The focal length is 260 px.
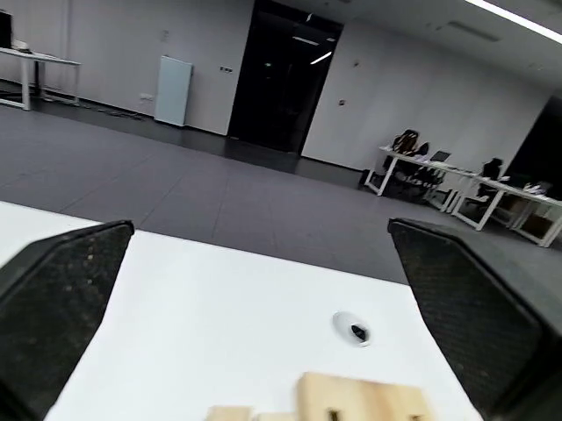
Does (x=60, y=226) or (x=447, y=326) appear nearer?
(x=447, y=326)

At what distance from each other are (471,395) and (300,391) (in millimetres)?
254

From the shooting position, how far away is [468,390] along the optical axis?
6.2cm

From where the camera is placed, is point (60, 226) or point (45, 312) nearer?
point (45, 312)

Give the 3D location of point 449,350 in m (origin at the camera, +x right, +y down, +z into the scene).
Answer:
(0.044, 0.033, 0.069)

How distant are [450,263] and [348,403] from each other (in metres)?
0.258

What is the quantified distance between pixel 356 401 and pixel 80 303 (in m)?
0.281

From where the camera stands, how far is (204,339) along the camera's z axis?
1.002 feet

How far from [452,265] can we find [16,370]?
0.097 meters

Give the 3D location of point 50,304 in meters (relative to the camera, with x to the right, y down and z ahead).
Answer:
(-0.052, 0.019, 0.061)

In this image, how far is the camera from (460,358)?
64mm

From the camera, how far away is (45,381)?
0.058 metres

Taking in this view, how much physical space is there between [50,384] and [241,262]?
1.312ft

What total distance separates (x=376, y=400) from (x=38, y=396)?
11.69 inches

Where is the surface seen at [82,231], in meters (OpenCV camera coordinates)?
(-0.054, 0.003, 0.073)

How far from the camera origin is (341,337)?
37.2 cm

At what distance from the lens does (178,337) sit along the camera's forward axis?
299 millimetres

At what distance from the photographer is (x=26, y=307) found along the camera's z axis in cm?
5.4

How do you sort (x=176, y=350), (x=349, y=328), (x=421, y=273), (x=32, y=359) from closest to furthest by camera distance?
(x=32, y=359) → (x=421, y=273) → (x=176, y=350) → (x=349, y=328)

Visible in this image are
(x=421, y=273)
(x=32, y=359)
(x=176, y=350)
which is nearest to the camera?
(x=32, y=359)

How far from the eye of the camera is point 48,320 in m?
0.060

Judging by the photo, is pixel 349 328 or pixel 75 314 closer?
pixel 75 314

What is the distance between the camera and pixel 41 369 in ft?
0.188
